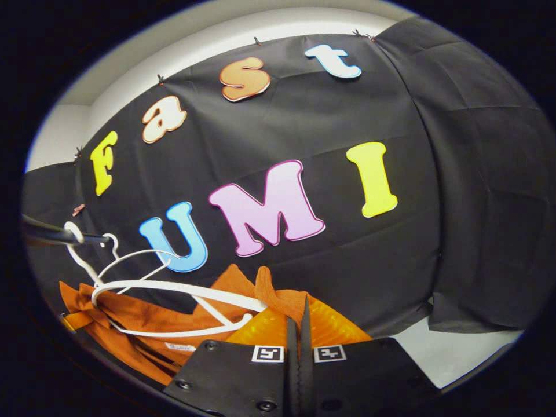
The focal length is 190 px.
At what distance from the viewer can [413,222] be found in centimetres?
62.8

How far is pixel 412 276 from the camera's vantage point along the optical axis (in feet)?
2.214

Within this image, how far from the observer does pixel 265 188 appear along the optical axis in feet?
2.086

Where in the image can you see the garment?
(156, 324)

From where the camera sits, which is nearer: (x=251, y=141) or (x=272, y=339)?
(x=272, y=339)

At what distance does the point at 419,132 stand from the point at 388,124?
16.5 cm

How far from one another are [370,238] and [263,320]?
66.5cm

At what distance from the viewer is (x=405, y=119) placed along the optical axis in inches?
21.79

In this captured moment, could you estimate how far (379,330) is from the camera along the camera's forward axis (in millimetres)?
752

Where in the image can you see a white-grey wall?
(463, 353)

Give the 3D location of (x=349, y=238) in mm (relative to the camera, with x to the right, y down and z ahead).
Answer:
(266, 127, 650)

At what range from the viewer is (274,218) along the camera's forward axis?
2.137ft

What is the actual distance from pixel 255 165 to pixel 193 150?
25.7cm

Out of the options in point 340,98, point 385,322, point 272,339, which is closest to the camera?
point 272,339

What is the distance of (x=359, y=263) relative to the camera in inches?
26.17

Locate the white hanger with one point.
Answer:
(179, 289)

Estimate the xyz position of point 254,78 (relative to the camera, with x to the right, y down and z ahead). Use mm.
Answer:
(-113, -594, 570)

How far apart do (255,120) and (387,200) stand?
60.0 centimetres

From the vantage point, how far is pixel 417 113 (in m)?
0.539

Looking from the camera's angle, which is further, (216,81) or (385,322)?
(385,322)

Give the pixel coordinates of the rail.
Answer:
[55, 234]
